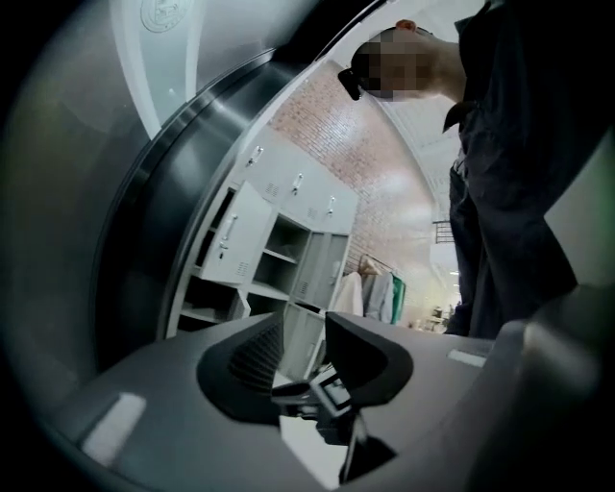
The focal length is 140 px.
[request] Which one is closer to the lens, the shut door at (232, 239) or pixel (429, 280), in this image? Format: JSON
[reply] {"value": "shut door at (232, 239)"}
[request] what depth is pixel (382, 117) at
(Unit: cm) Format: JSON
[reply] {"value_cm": 263.7}
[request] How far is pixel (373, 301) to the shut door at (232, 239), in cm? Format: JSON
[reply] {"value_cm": 150.3}
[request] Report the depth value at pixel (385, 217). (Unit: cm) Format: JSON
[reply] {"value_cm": 226.5}
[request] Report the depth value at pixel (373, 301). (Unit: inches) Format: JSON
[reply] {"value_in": 56.9}
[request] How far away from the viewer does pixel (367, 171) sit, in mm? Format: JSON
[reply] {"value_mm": 2020}
